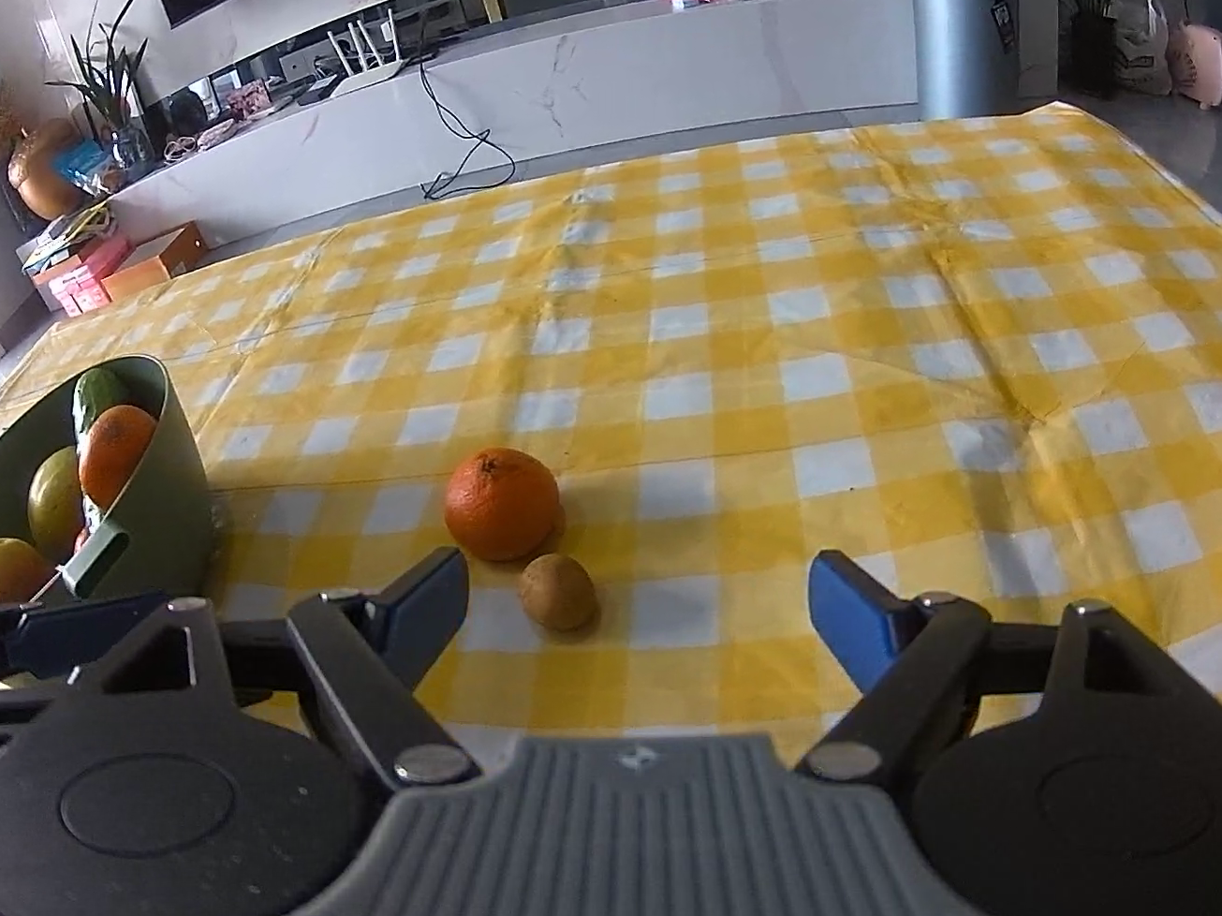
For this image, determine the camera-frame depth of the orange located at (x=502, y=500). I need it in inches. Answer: About 9.9in
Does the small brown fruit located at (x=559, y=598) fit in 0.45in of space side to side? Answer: Nope
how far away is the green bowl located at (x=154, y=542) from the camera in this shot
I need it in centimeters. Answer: About 23.5cm
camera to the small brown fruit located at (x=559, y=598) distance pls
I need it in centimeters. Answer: About 22.7cm
